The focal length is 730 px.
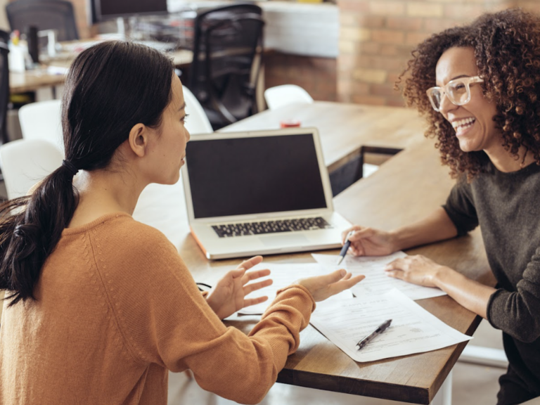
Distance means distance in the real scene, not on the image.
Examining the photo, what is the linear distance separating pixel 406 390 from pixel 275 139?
2.95ft

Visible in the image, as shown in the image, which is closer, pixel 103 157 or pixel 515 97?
pixel 103 157

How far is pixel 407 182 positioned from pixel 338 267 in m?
0.73

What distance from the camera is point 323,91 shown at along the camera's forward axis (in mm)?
5311

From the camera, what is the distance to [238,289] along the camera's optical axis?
4.47 feet

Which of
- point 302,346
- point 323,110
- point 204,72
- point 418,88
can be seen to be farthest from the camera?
point 204,72

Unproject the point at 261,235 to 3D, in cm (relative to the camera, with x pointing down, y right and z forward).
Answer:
(8, -2, 174)

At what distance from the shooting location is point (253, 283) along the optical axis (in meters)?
1.42

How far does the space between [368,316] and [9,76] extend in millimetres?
3054

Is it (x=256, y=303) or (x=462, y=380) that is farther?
(x=462, y=380)

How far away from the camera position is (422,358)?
1.21m

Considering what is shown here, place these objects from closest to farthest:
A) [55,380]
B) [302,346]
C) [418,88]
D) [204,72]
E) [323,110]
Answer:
[55,380]
[302,346]
[418,88]
[323,110]
[204,72]

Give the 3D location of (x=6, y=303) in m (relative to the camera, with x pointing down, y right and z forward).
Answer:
(0.15, -0.40, 1.13)

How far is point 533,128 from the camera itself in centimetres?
141

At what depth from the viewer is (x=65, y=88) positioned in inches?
42.1

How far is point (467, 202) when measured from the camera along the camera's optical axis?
175cm

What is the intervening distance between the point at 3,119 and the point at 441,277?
2.97 meters

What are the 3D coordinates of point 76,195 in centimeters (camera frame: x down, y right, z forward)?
(-1, -29, 110)

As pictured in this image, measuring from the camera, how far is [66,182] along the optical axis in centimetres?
109

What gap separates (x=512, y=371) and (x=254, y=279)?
0.65 m

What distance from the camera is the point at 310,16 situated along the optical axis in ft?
16.8

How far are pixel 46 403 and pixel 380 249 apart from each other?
867 mm

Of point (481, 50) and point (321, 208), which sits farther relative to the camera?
point (321, 208)
